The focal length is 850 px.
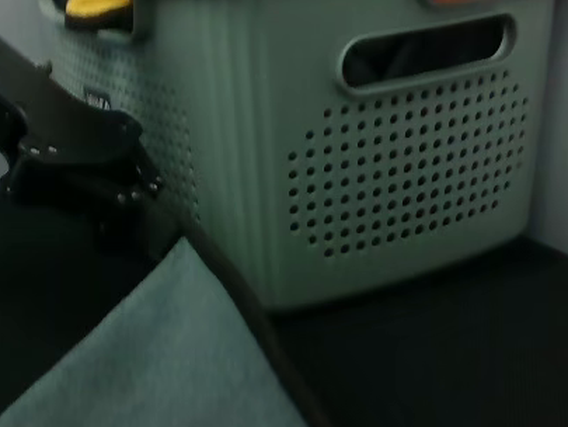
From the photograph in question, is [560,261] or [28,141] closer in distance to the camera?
[28,141]

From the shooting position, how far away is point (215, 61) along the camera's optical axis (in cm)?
42.7

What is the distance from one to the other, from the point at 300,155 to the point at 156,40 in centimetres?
10.1

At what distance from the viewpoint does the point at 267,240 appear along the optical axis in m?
0.465

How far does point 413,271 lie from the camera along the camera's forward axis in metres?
0.520

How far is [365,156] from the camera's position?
0.467 meters

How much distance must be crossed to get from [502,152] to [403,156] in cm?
7.9

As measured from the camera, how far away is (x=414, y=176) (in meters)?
0.490

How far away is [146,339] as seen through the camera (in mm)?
423

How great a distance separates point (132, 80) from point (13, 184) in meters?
0.107

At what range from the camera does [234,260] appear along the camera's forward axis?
0.475 metres

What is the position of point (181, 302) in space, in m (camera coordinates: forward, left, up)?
(0.439, 0.053, -0.047)

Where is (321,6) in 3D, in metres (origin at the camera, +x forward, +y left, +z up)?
(0.421, -0.018, 0.101)

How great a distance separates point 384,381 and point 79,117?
0.682ft

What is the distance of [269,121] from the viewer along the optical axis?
43.5 centimetres

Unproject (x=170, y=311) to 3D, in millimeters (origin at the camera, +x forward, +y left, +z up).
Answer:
(435, 59, -50)

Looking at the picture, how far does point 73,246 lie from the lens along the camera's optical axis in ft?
1.946

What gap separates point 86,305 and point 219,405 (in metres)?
0.154

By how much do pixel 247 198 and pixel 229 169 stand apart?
0.062 ft

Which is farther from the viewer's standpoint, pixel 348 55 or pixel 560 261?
pixel 560 261

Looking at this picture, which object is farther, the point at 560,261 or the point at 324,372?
the point at 560,261
